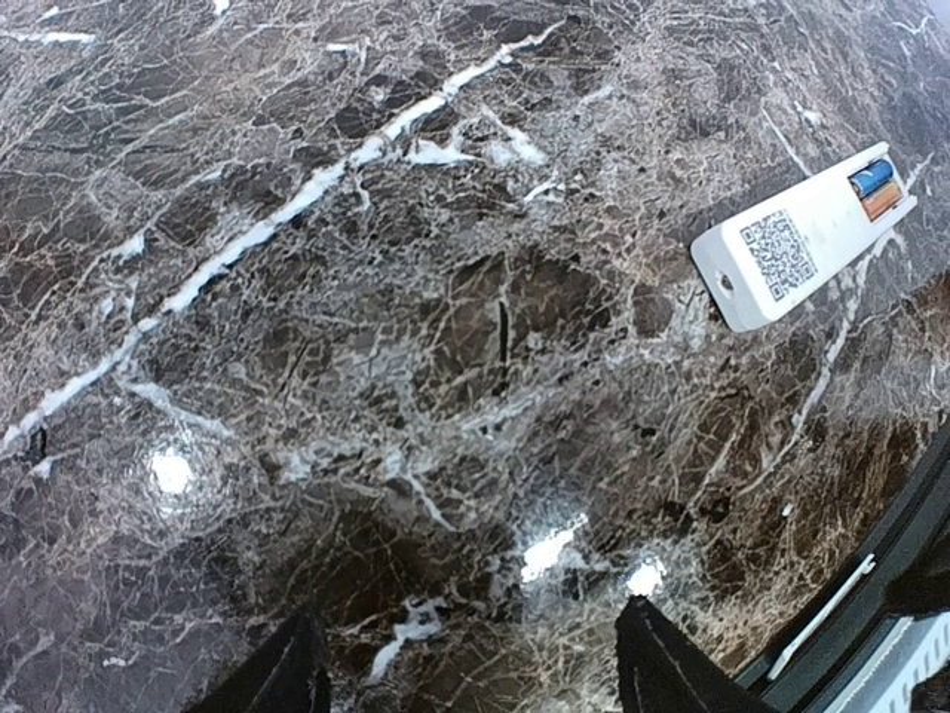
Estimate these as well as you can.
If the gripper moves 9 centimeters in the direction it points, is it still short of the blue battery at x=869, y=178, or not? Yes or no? yes
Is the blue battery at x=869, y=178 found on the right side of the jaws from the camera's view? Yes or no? yes
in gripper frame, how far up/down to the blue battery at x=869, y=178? up: 9.2 centimeters
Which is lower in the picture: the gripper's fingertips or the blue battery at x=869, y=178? the gripper's fingertips
